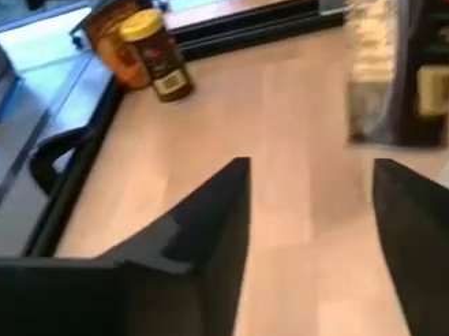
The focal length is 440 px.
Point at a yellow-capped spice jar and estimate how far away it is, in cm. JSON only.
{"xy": [143, 32], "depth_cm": 48.8}
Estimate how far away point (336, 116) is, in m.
0.442
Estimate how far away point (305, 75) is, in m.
0.511
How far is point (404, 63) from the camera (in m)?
0.192
